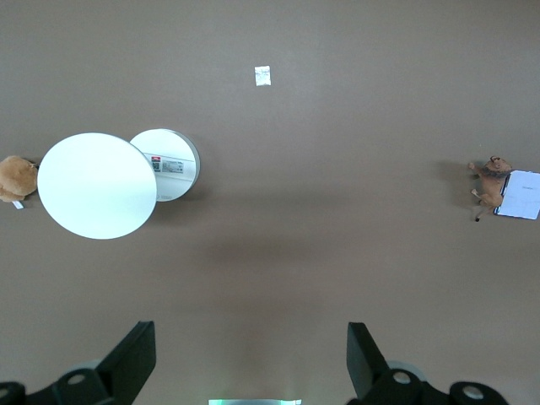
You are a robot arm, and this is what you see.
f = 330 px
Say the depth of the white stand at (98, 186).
Maybe 0.353 metres.

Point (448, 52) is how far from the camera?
About 0.538 metres from the camera.

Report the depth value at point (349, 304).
Depth: 0.644 metres.

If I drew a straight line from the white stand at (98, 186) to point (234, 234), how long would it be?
Approximately 0.283 metres.

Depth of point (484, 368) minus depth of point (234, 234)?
Point (484, 368) sits 0.097 metres further back.

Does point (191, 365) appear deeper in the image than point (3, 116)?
yes

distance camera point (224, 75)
It's roughly 0.532 metres from the lens.

